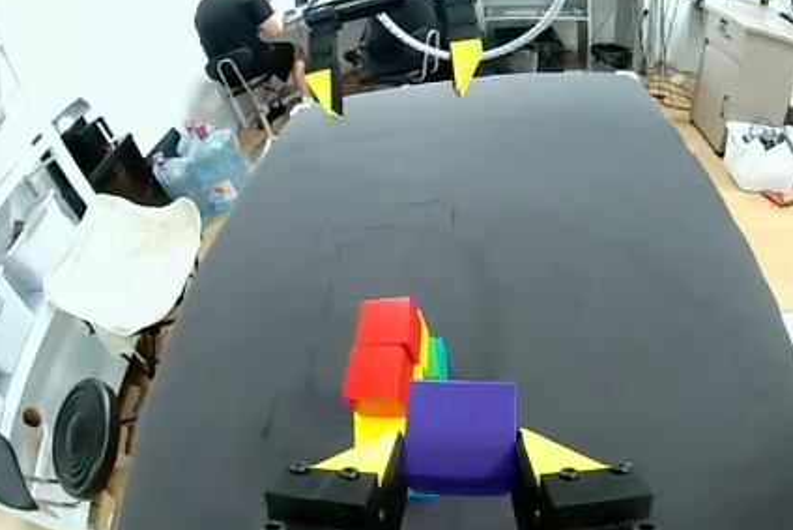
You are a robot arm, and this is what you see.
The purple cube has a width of 31 millimeters.
